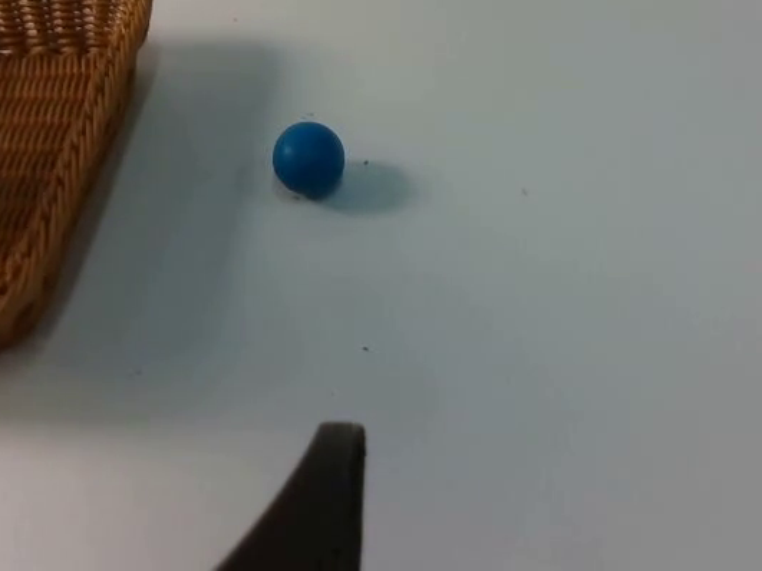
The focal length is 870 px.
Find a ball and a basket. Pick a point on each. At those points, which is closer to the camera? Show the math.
Ball: at (310, 159), depth ≈ 50.0 cm
Basket: at (27, 126), depth ≈ 56.1 cm
Depths: 50.0 < 56.1
Closer: ball
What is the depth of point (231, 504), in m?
0.400
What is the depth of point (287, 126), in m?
0.571
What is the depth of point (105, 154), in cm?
54.2
